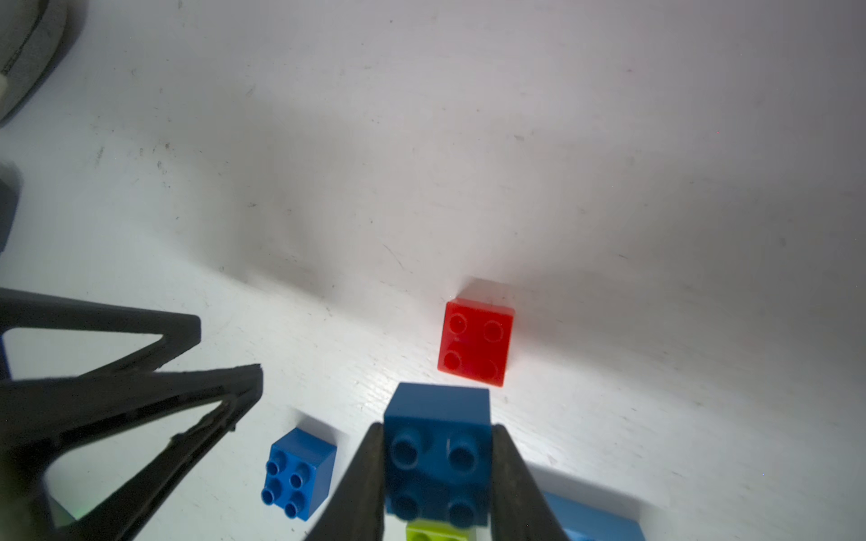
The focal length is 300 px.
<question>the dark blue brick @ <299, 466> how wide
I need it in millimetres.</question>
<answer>~36 millimetres</answer>
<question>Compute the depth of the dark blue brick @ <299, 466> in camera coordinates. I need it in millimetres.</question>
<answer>~167 millimetres</answer>
